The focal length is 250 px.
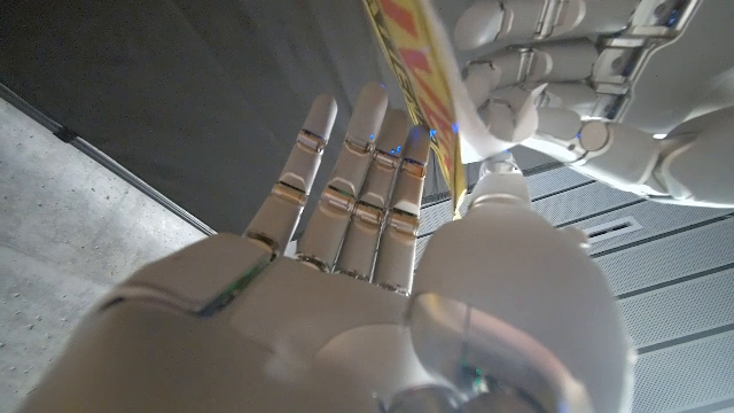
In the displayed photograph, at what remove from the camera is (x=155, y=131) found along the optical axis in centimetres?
56.8

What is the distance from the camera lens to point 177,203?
73.3cm

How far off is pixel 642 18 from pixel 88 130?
852mm

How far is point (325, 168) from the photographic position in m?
0.706

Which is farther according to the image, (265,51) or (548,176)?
(548,176)

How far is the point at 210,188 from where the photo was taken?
711 mm

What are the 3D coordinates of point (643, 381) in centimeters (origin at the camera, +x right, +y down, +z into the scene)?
(100.8, 56.7, 94.4)

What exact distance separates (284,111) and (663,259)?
160.2 centimetres

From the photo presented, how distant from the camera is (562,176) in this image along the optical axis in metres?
1.422

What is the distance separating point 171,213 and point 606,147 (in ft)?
3.143

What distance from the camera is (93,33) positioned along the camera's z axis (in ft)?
1.412

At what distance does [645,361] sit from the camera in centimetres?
96.5

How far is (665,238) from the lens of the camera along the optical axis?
1140 mm

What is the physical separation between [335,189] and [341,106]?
51.8cm

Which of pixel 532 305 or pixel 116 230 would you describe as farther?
pixel 116 230

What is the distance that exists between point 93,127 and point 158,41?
0.861 feet

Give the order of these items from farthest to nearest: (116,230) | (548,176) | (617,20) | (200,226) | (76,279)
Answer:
1. (548,176)
2. (200,226)
3. (116,230)
4. (76,279)
5. (617,20)

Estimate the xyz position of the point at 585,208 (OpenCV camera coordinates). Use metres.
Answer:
(1.123, -0.036, 1.337)

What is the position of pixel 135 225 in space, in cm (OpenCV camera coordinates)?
(-65.2, 2.5, 70.5)

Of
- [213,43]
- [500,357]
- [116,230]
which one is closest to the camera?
[500,357]

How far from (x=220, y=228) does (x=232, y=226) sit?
3.9 centimetres

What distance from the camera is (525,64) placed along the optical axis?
13.2 cm

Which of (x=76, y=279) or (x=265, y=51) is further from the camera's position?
(x=76, y=279)
